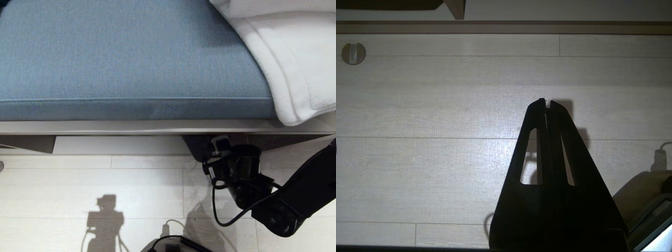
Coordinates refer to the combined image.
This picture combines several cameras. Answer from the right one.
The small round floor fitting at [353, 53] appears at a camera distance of 24.0 inches.
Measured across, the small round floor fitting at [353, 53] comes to 2.3 inches.
